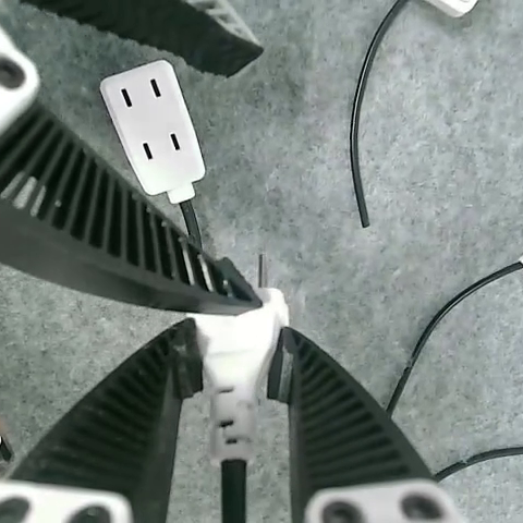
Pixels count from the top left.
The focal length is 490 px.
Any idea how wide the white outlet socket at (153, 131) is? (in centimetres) ~3.0 centimetres
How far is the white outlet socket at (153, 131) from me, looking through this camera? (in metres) ~0.200 metres
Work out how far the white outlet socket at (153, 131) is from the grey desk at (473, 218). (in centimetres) ~17.1 centimetres
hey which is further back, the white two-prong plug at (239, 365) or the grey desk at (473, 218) The grey desk
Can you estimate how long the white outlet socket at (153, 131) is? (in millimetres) ~56 millimetres
